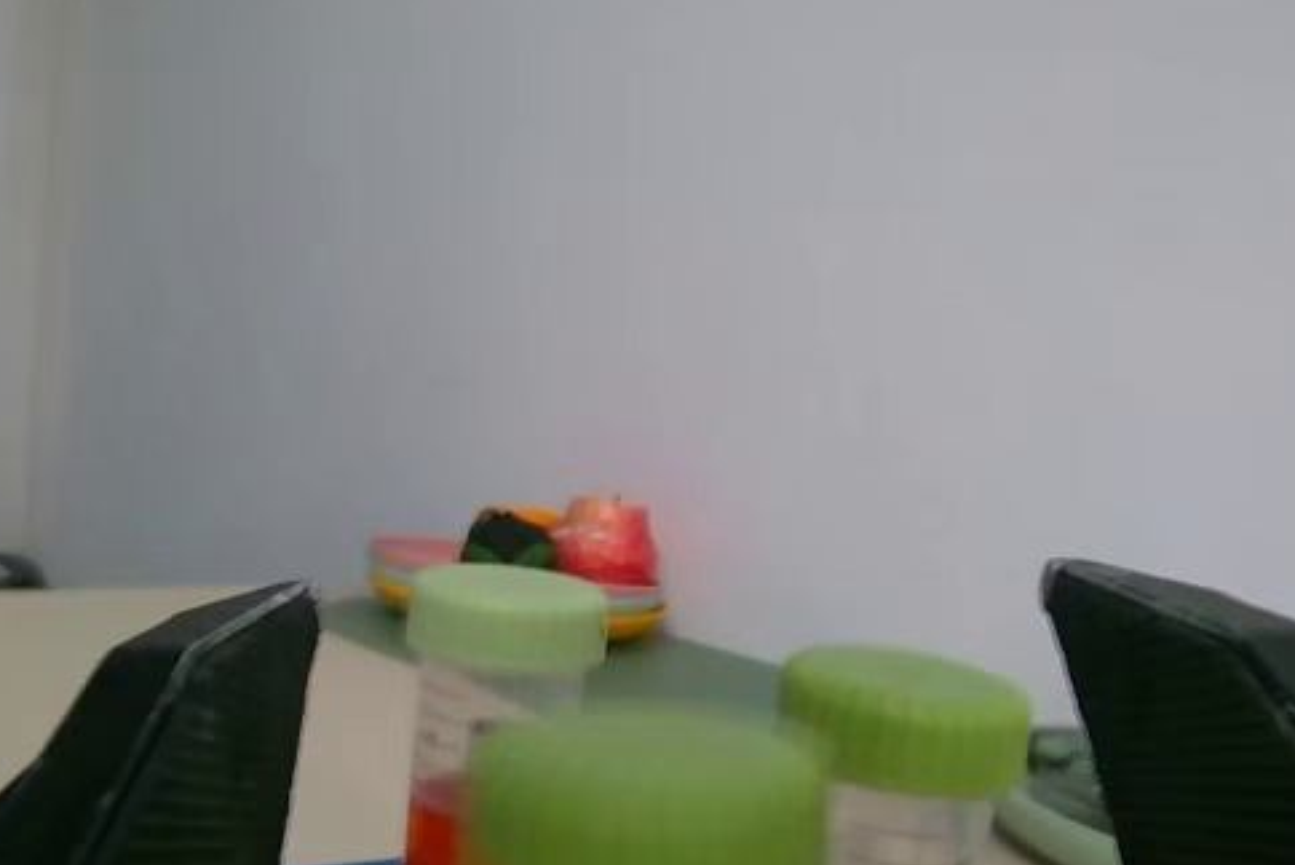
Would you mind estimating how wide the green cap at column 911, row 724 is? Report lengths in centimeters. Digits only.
3.1
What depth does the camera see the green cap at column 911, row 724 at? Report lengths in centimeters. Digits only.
12.9
